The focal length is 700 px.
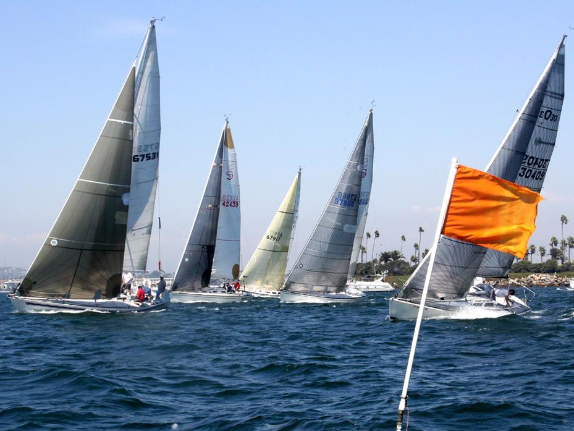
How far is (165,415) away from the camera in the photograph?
12804 millimetres

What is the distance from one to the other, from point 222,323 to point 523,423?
64.7 feet

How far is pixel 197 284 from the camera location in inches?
1901

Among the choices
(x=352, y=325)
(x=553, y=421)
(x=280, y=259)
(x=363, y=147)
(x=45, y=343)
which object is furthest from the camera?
(x=280, y=259)

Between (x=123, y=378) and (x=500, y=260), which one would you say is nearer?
(x=123, y=378)

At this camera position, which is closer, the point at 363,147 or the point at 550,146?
the point at 550,146

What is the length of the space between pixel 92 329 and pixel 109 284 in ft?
24.9

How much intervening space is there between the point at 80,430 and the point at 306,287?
35704 mm

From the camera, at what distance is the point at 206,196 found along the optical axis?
1895 inches

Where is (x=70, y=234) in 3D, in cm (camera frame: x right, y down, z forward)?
(-985, 87, 3152)

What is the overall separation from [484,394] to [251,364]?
6.38 meters

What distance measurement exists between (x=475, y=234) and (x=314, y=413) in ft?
16.2

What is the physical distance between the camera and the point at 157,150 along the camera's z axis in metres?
36.4

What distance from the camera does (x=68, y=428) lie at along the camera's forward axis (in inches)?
465

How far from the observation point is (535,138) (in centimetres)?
3298

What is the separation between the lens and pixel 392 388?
50.9 feet

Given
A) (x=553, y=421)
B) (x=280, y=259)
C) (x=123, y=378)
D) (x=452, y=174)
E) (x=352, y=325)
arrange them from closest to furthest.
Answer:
1. (x=452, y=174)
2. (x=553, y=421)
3. (x=123, y=378)
4. (x=352, y=325)
5. (x=280, y=259)

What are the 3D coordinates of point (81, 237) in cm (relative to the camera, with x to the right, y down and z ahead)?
(-940, 102, 3171)

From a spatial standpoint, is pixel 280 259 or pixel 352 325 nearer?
pixel 352 325

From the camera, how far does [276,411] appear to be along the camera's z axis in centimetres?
1317

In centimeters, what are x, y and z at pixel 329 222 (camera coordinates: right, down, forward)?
(277, 44, 4535)

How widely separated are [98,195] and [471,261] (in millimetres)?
17114

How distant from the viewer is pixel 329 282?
47254mm
